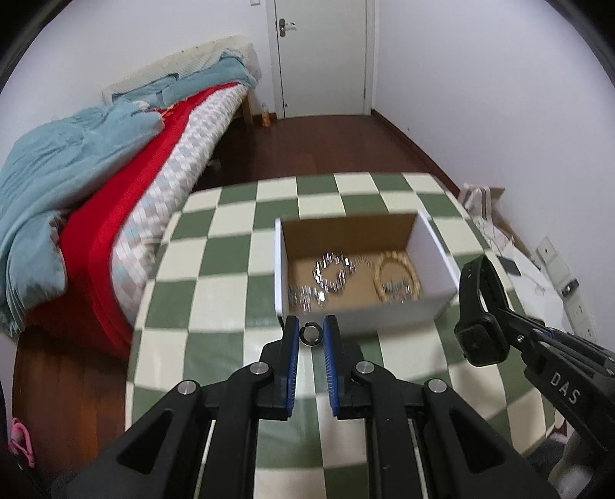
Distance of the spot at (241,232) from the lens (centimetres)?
35.4 centimetres.

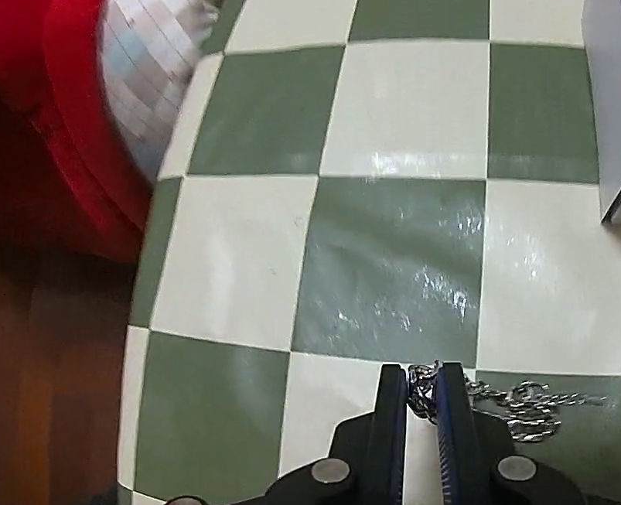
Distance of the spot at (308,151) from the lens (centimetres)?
22.0 centimetres.

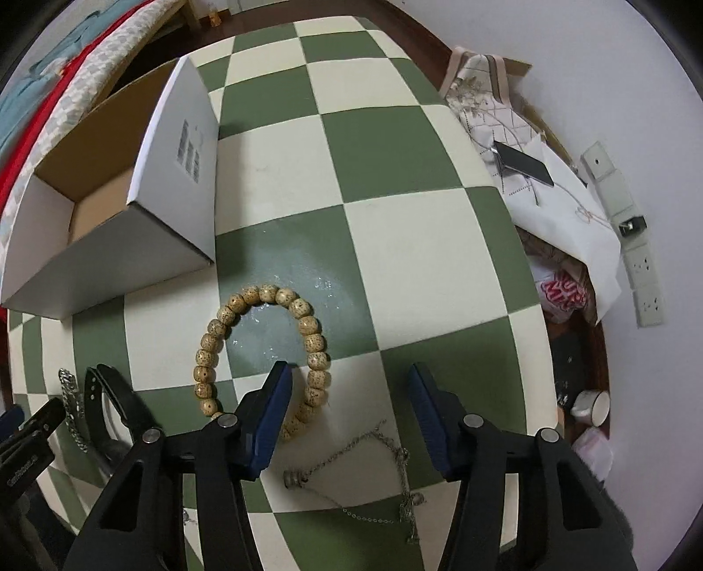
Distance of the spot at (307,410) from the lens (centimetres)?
11.8 centimetres.

